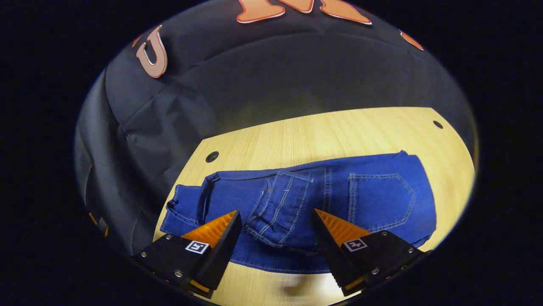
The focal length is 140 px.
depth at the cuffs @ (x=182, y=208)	257 mm
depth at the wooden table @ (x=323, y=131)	350 mm
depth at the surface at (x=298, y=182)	225 mm
